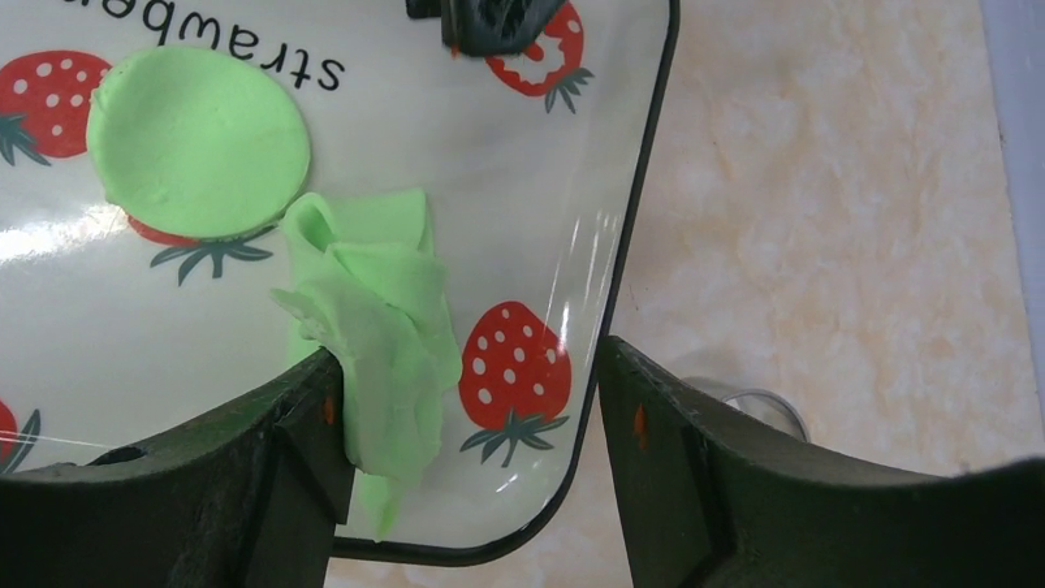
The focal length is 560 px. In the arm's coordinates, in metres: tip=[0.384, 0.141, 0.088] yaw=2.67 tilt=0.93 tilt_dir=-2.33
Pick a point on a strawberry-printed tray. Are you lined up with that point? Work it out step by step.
Strawberry-printed tray: at (115, 327)
Spot straight below the gripper: (415, 334)
Error right in the picture ≈ -0.099 m
Error up in the picture ≈ 0.005 m
Picture right, in the arm's axes = (cos(yaw), sin(yaw)) = (cos(2.67), sin(2.67)) = (-0.891, 0.454)
Picture up, in the arm's axes = (-sin(yaw), cos(yaw)) = (-0.454, -0.891)
Move = error right × picture right + error up × picture up = -0.099 × (-0.891, 0.454) + 0.005 × (-0.454, -0.891) = (0.086, -0.049) m
Goal = tip + move = (0.384, 0.141) + (0.086, -0.049) = (0.470, 0.092) m
Length of the move = √(0.086² + (-0.049)²) = 0.099 m
Lined up (within 0.02 m)? 0.099 ≥ 0.02, so no
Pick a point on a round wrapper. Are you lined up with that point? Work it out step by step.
Round wrapper: at (195, 126)
Spot straight below the gripper: (415, 334)
Error right in the picture ≈ -0.075 m
Error up in the picture ≈ 0.070 m
Picture right, in the arm's axes = (cos(yaw), sin(yaw)) = (cos(2.67), sin(2.67)) = (-0.891, 0.454)
Picture up, in the arm's axes = (-sin(yaw), cos(yaw)) = (-0.454, -0.891)
Move = error right × picture right + error up × picture up = -0.075 × (-0.891, 0.454) + 0.070 × (-0.454, -0.891) = (0.035, -0.096) m
Goal = tip + move = (0.384, 0.141) + (0.035, -0.096) = (0.419, 0.045) m
Length of the move = √(0.035² + (-0.096)²) = 0.102 m
Lined up (within 0.02 m)? 0.102 ≥ 0.02, so no
